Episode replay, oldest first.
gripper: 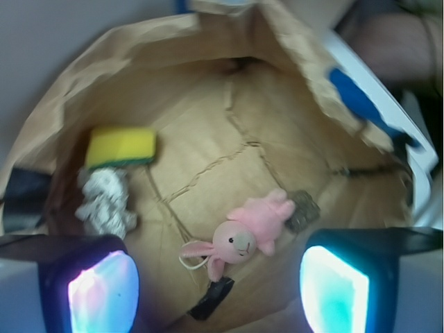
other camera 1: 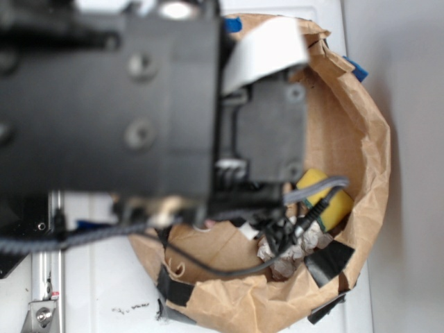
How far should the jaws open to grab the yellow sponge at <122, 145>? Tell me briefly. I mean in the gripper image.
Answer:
Something like 3.3 cm.
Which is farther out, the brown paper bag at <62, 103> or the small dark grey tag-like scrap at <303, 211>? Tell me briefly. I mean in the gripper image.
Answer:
I'd go with the small dark grey tag-like scrap.
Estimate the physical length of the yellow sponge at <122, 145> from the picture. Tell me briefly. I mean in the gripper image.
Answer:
Around 5.8 cm long.
